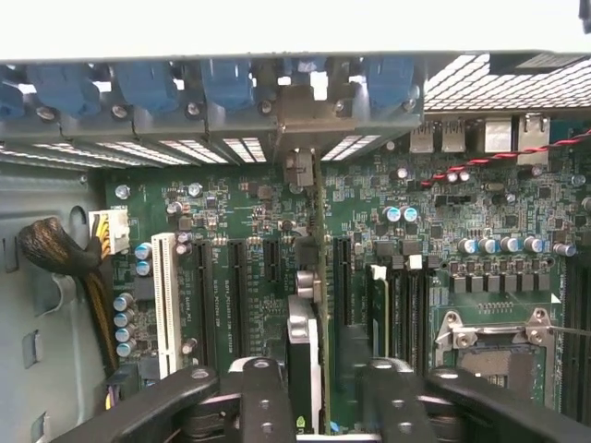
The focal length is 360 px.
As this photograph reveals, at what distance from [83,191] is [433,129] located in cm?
19.6

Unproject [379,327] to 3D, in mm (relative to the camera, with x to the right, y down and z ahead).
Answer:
(47, 56, 201)

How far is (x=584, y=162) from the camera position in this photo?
0.714 feet

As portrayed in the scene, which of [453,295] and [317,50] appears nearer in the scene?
[317,50]

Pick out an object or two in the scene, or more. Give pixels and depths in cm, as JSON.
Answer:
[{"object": "gpu", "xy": [314, 277], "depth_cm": 15.0}, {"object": "motherboard", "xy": [231, 231], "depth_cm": 21.3}]

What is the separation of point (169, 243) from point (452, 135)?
16.6 cm

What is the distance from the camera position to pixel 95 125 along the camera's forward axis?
101mm

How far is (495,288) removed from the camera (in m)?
0.214

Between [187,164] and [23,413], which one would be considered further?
[187,164]

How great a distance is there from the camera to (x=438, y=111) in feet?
0.578

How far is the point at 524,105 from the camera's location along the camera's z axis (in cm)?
17.1

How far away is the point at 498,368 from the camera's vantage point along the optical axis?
0.223m

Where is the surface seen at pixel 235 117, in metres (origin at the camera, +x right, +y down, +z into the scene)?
(-0.017, -0.030, 0.102)

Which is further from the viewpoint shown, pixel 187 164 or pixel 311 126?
pixel 187 164

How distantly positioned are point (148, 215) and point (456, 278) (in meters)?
0.184

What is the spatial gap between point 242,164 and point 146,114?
0.109 m

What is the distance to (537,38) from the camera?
0.063 metres

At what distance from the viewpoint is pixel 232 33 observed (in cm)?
6.0
